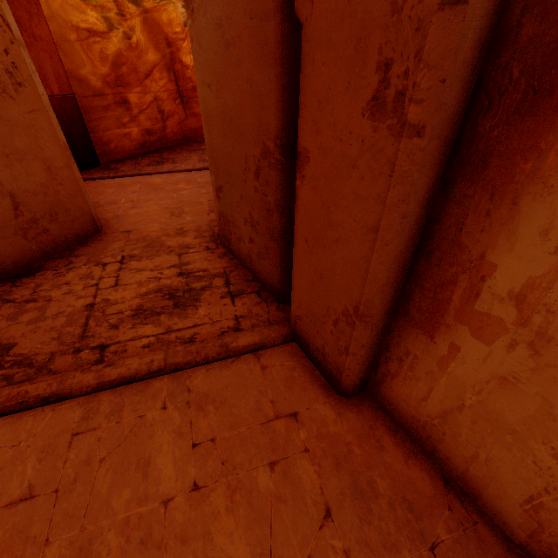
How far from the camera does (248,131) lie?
117 inches

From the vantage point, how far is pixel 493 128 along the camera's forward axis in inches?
50.3

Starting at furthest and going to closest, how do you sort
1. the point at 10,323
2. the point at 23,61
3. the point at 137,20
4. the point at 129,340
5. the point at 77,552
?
the point at 137,20 → the point at 23,61 → the point at 10,323 → the point at 129,340 → the point at 77,552

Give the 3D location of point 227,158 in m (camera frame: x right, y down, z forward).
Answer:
(-0.68, -1.58, 3.64)

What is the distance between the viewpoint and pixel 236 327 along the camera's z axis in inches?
137

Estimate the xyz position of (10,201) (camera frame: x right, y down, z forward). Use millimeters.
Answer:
(-3896, -1121, 4055)

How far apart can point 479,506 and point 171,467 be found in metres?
2.40

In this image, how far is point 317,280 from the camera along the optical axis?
2.43m

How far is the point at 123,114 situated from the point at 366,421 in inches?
429

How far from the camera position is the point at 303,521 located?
202 cm

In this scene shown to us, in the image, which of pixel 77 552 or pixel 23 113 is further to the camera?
pixel 23 113

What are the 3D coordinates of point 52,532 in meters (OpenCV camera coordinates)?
(-1.60, 1.79, 1.98)

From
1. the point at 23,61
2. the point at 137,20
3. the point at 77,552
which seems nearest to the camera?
the point at 77,552

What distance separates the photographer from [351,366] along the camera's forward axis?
2.46 metres

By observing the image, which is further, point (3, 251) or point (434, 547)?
point (3, 251)

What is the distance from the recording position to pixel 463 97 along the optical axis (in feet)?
4.22

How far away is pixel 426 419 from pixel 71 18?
1171 cm

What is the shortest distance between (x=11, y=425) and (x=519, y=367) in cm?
398

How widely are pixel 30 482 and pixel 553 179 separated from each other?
3.86 metres

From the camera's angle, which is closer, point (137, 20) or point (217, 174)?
point (217, 174)

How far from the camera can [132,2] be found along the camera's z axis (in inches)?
327

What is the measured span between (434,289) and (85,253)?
5312mm

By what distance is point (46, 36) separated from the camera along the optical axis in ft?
22.1
